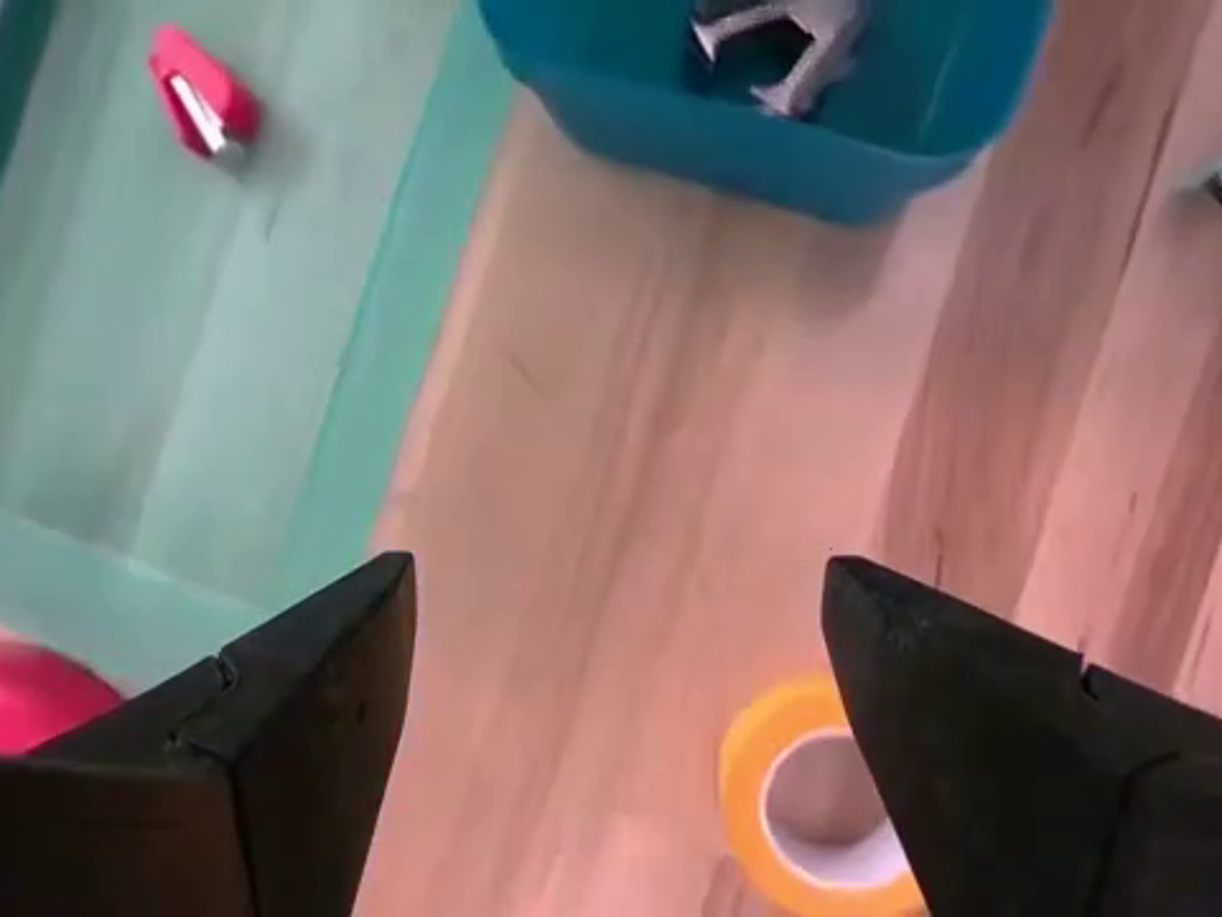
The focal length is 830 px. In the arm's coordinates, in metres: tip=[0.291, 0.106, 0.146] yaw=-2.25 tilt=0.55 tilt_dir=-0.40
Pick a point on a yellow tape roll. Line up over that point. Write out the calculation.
Yellow tape roll: at (815, 803)
Where the gripper would land: (668, 612)
Gap right in the image ≈ 0.041 m
Gap up in the image ≈ -0.056 m
Image right, in the arm's axes = (cos(yaw), sin(yaw)) = (cos(-2.25), sin(-2.25)) = (-0.628, -0.778)
Image up, in the arm's axes = (-sin(yaw), cos(yaw)) = (0.778, -0.628)
Move = gap right · image right + gap up · image up = 0.041 · (-0.628, -0.778) + (-0.056) · (0.778, -0.628) = (-0.069, 0.003) m
Goal = tip + move = (0.291, 0.106) + (-0.069, 0.003) = (0.222, 0.109) m
Length of the move = √((-0.069)² + 0.003²) = 0.069 m
Already lined up (within 0.02 m)? 0.069 ≥ 0.02, so no
